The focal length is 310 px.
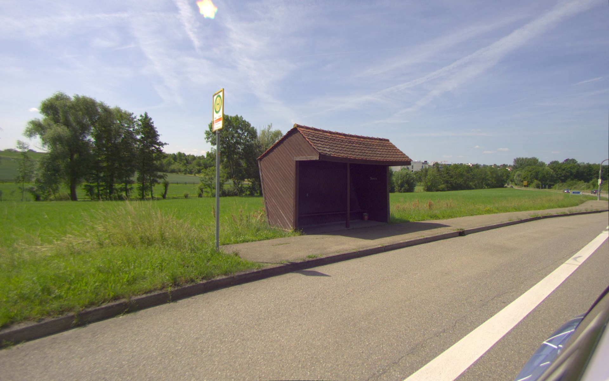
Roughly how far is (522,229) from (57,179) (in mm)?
68222

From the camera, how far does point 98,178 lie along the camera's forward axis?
197 ft

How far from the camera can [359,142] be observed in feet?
34.3

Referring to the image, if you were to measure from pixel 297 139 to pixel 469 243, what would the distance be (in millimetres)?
5494

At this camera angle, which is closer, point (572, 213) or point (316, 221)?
point (316, 221)

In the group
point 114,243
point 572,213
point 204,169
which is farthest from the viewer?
point 204,169

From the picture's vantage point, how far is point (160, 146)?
6622cm

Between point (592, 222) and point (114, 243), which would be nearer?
point (114, 243)

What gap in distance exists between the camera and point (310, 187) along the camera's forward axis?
38.8ft

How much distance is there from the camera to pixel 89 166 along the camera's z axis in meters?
58.3

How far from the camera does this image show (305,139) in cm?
891

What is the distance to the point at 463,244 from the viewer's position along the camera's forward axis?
333 inches

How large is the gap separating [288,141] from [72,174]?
66896 millimetres

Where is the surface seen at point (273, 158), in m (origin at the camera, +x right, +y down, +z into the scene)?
(-0.87, -0.88, 10.15)

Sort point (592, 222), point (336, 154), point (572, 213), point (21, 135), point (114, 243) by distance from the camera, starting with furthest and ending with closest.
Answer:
1. point (21, 135)
2. point (572, 213)
3. point (592, 222)
4. point (336, 154)
5. point (114, 243)

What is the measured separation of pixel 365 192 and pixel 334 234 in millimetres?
4440

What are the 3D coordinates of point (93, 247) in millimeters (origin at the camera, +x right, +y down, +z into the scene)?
(-3649, 1022, 5541)

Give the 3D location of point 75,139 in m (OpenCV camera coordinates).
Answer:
(-41.28, -8.41, 57.94)

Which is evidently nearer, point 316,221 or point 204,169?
point 316,221

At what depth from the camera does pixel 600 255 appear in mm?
7137

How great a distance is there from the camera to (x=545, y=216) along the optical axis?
53.6 ft

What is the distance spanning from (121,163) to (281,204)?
6449 centimetres

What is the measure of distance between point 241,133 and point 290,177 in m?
68.1
